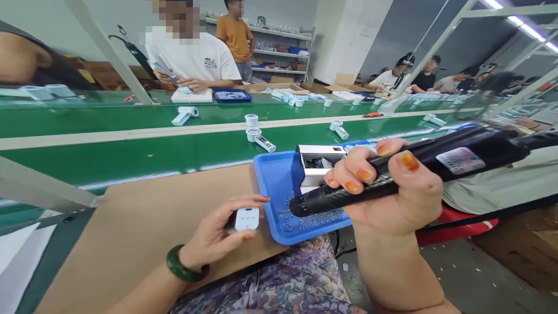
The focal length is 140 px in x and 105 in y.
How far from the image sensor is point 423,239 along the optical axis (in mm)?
875

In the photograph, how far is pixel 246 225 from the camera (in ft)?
0.667

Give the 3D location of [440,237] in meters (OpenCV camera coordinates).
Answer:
(1.168, 0.780, 0.874)

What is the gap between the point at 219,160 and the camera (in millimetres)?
1495

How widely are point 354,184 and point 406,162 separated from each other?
4.5cm

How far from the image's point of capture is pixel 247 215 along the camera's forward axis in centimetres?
21.2

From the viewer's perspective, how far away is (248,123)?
2.302 ft

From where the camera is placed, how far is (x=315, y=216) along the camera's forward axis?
0.346 metres

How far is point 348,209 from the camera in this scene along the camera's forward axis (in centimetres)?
14.9

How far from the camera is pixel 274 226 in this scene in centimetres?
30.7

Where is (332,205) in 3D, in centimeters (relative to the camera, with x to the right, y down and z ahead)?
(5.6, 6.7, 14.3)

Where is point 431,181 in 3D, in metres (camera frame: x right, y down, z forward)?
(0.093, 0.020, 0.074)

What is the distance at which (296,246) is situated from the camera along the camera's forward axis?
41.7 cm
